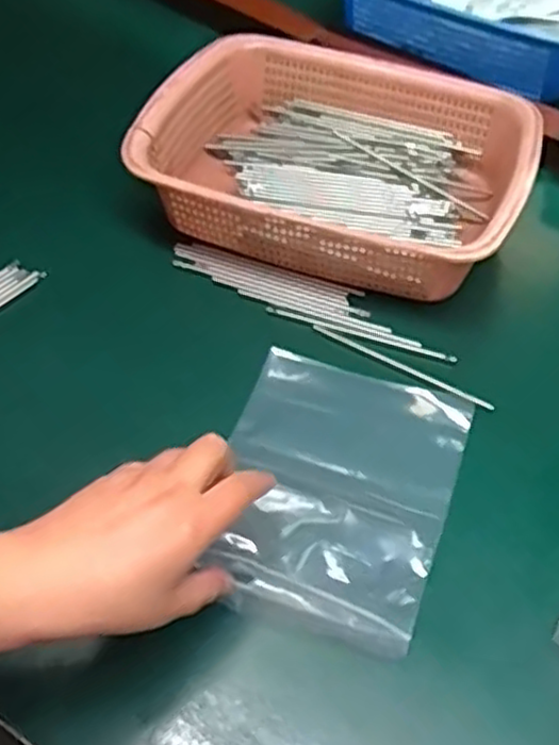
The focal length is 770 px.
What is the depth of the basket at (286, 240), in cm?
62.9
